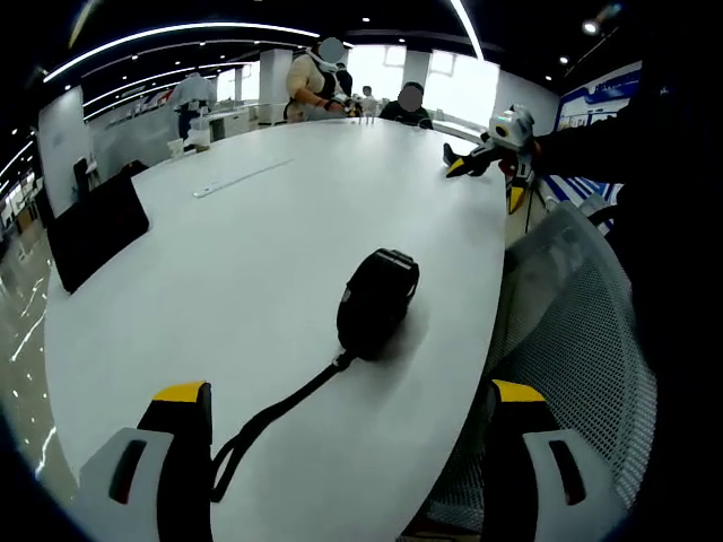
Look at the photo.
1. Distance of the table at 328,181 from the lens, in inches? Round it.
20 inches
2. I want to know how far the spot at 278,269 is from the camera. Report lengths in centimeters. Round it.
29 centimeters
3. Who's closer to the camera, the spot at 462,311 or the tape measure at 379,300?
the tape measure at 379,300
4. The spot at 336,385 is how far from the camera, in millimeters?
190 millimeters
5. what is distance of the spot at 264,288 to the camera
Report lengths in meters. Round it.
0.26 meters
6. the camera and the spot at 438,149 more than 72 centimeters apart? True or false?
true
